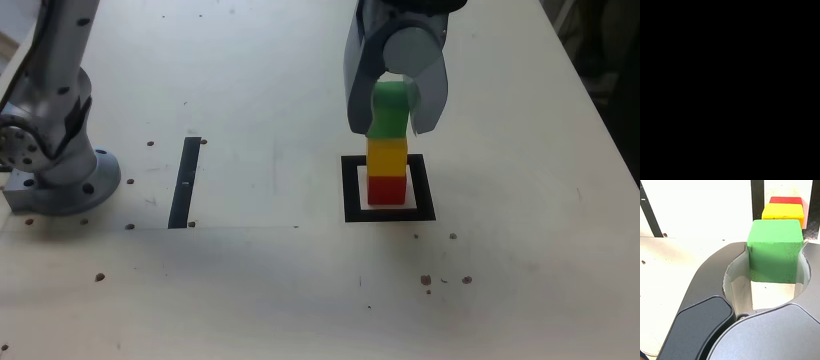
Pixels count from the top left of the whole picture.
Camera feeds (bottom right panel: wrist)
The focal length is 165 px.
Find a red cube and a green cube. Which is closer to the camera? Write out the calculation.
Red cube: at (785, 200), depth ≈ 21.2 cm
Green cube: at (775, 250), depth ≈ 10.8 cm
Compare the depths: 10.8 < 21.2
Answer: green cube
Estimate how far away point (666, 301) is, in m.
0.416
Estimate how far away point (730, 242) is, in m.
0.279
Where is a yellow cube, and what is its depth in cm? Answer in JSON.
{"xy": [782, 211], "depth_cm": 16.5}
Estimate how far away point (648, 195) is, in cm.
26.0
